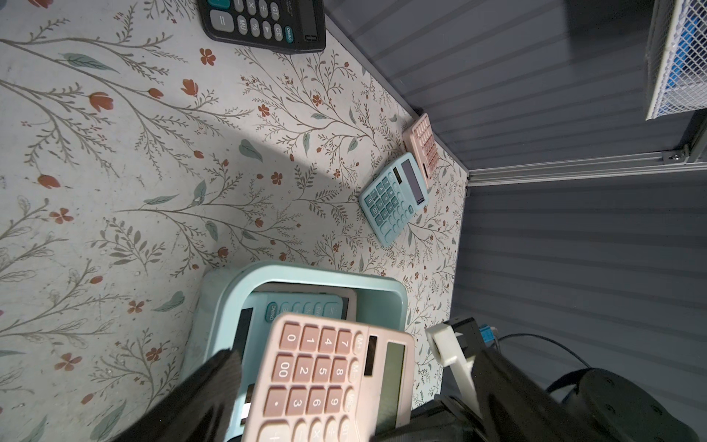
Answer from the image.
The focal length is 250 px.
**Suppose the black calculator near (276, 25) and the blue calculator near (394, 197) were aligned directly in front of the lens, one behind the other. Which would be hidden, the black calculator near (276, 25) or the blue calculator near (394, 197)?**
The blue calculator

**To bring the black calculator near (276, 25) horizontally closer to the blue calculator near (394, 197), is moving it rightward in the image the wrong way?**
No

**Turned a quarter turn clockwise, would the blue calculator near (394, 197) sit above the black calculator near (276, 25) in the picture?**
No

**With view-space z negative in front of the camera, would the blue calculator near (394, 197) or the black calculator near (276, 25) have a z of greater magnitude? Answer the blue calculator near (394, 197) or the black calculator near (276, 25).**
The blue calculator

